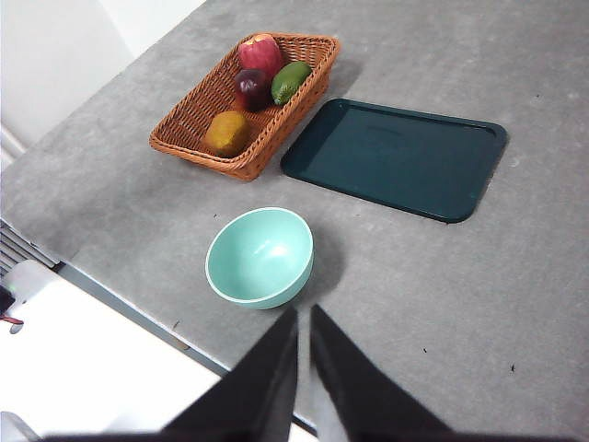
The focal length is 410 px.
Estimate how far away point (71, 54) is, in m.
1.339
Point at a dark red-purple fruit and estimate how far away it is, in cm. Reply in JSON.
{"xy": [249, 89], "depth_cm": 63.1}
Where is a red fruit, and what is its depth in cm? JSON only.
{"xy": [259, 54], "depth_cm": 66.1}
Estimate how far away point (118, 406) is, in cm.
43.3
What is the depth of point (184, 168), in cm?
64.8
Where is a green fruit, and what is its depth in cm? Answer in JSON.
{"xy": [292, 82], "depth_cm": 61.6}
